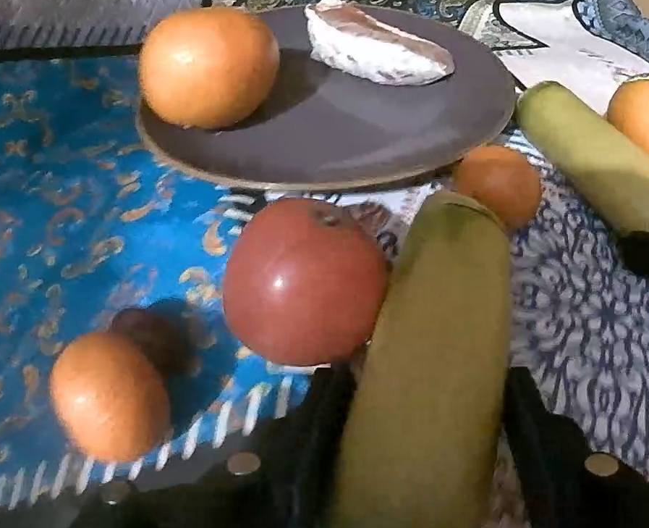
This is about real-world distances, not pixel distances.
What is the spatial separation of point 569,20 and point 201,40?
0.35 meters

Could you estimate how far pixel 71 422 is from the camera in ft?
0.33

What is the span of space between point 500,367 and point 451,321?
1.7 cm

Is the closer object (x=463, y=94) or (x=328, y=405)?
(x=328, y=405)

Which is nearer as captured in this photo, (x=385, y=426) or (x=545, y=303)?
(x=385, y=426)

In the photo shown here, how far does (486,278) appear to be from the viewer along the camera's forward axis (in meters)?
0.11

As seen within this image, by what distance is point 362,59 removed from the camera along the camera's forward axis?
0.715ft

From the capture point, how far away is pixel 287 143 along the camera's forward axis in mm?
198

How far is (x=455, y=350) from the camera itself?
9.9 centimetres

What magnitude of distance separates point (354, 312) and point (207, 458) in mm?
63

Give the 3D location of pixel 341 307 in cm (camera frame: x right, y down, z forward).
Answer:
(0.4, 1.0, 10.8)

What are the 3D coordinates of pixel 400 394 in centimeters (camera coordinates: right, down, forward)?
(1.6, 2.9, 9.4)

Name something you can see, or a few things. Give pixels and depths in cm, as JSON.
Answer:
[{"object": "dark plate", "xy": [351, 140], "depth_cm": 19.8}, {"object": "small orange", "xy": [109, 397], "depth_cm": 10.2}, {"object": "peeled segment", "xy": [377, 50], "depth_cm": 21.2}, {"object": "red apple", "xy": [304, 282], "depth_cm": 10.5}]

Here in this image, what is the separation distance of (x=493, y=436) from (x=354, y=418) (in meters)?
0.03

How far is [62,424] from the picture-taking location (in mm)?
126

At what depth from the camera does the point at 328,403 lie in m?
0.10

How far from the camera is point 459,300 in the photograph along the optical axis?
10.8cm

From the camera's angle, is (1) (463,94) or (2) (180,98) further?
(1) (463,94)
